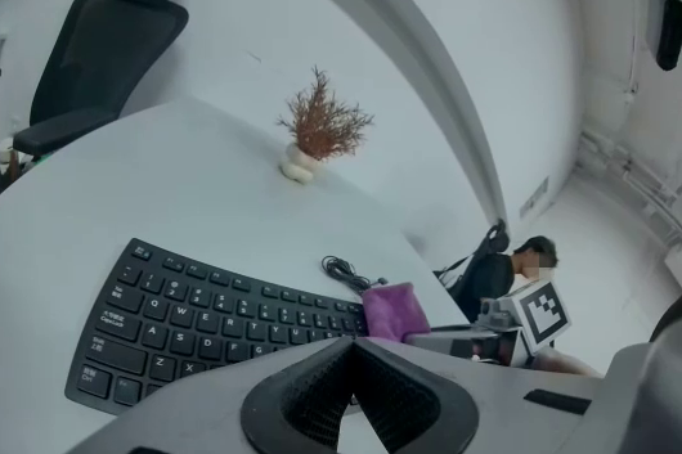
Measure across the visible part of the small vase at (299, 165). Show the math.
Real size ≈ 9.3 cm
Edge pixels: (284, 155), (313, 175)
Size in pixels = √((313 − 284)² + (175 − 155)²) = 35 px
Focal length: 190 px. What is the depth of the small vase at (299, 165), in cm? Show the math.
Distance = focal length × real size / size in pixels = 190 × 9.3 / 35 = 50.5 cm
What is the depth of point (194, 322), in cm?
11.2
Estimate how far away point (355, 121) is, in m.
0.455
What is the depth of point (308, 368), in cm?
7.2
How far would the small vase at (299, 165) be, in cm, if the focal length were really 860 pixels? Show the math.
Distance = focal length × real size / size in pixels = 860 × 9.3 / 35 = 228.5 cm
